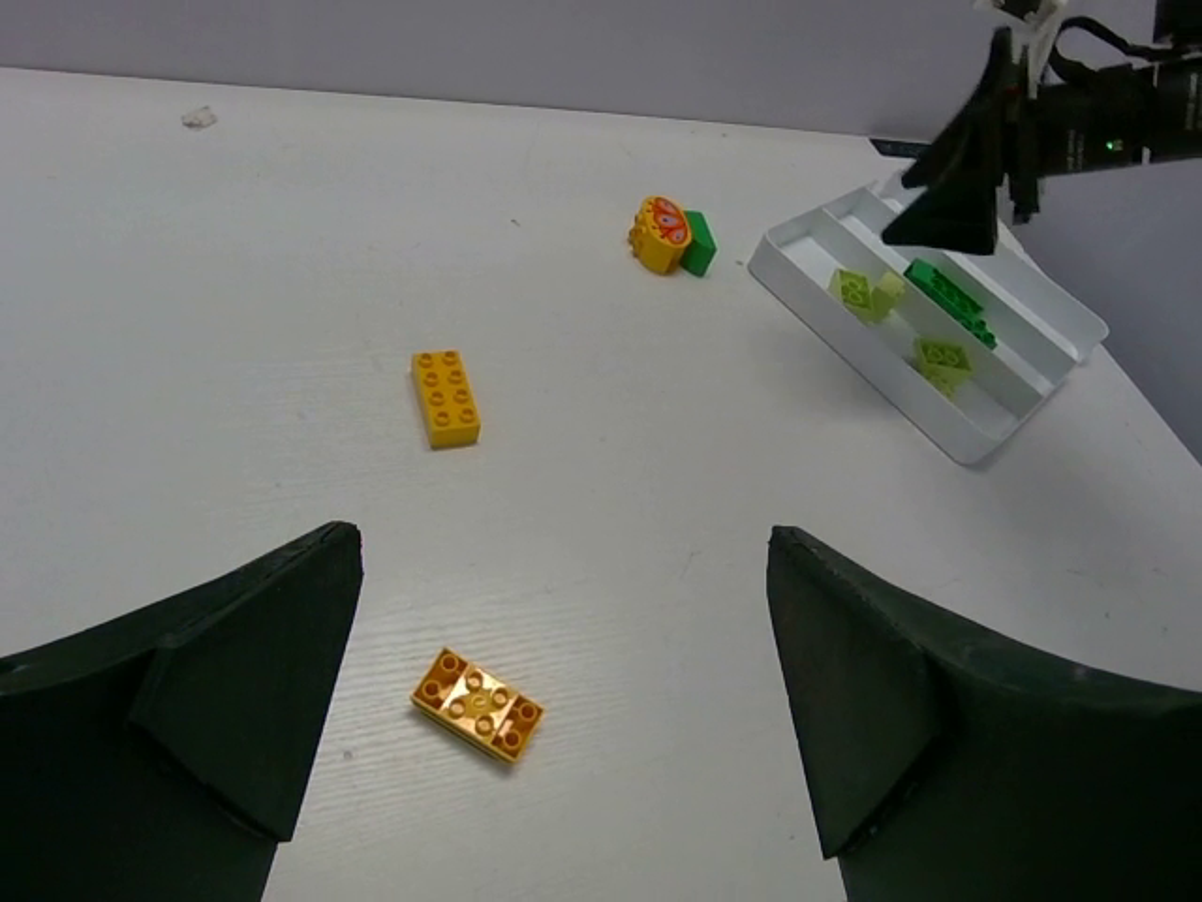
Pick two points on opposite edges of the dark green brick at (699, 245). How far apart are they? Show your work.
Actual size ≈ 5.3 cm
Edge pixels: (697, 277), (702, 215)
Size in the image = √((702 − 697)² + (277 − 215)²) = 62 px
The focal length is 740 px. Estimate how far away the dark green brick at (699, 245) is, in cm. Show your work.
Depth = focal length × actual size / size in the image = 740 × 5.3 / 62 = 63.3 cm
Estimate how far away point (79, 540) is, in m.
0.390
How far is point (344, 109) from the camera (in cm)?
64.3
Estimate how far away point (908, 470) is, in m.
0.578
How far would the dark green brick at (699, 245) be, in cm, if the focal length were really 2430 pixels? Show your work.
Depth = focal length × actual size / size in the image = 2430 × 5.3 / 62 = 207.7 cm
